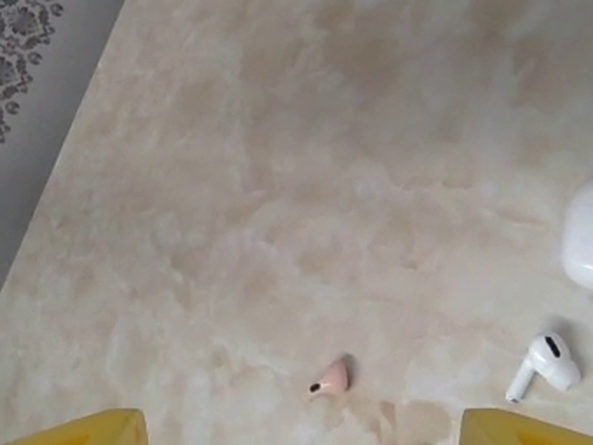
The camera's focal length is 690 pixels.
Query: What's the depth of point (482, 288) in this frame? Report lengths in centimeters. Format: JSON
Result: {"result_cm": 30.8}
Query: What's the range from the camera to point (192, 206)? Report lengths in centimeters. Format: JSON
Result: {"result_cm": 49.6}
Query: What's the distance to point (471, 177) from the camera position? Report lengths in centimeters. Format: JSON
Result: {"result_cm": 33.2}
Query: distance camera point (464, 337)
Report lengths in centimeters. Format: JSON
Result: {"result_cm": 30.7}
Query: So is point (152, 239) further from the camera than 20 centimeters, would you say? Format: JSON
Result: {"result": true}
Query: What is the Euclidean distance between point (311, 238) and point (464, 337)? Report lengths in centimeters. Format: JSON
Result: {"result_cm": 12.0}
